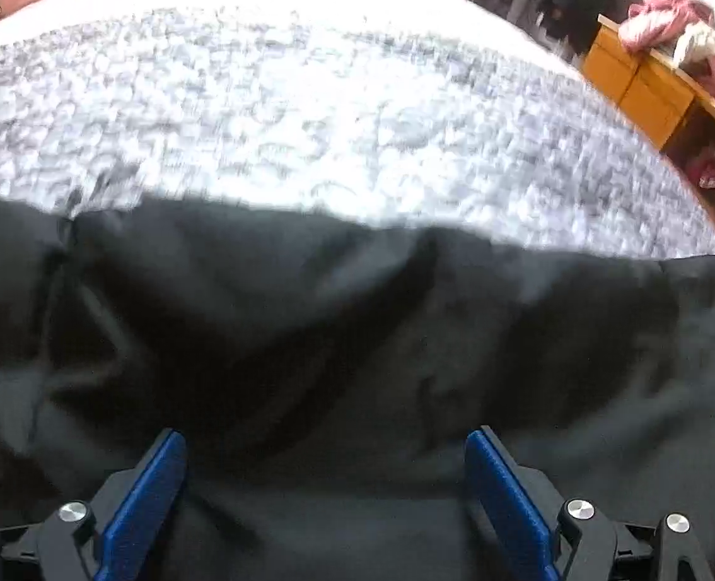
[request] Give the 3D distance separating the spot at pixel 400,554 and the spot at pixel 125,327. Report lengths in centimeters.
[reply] About 11.1 cm
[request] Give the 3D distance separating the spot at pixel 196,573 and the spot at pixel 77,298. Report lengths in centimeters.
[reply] About 9.6 cm
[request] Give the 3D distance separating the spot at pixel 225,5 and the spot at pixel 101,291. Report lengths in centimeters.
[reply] About 55.3 cm
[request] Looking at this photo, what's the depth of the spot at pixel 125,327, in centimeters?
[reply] About 10.6 cm
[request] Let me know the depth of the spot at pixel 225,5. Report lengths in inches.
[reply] About 17.2 in
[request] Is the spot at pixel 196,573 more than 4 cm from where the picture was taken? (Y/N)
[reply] Y
